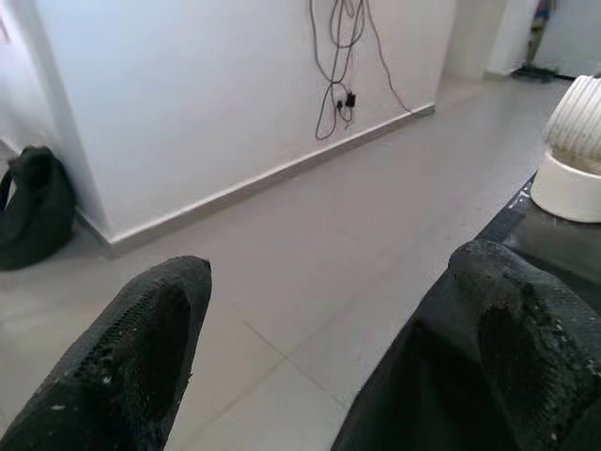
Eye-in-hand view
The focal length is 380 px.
Need depth of point [553, 387] from the camera. Tell me briefly.
The depth of point [553, 387] is 6.2 cm.
Of point [257, 412] and point [473, 283], which is a longer way from the camera? Use a full sentence.
Seen from the camera, of point [257, 412] and point [473, 283] the further one is point [257, 412].
Could you work out the distance between point [338, 75] and point [473, 283]? Tell me briefly.
The distance of point [338, 75] from point [473, 283] is about 157.8 cm.
How far is point [24, 335] from point [82, 183]? Use a full sentence.
Taking depth into account, point [24, 335] and point [82, 183] are 41.0 cm apart.
Depth difference? point [82, 183] vs. point [24, 335]. Use a full sentence.
Along the optical axis, point [82, 183] is offset behind point [24, 335] by 16.6 cm.
Say the depth of point [338, 75]. Tell me briefly.
The distance between the lens and point [338, 75] is 153.5 cm.
How much distance separates the camera from point [317, 31]? Tell me briefly.
The camera depth at point [317, 31] is 135.7 cm.
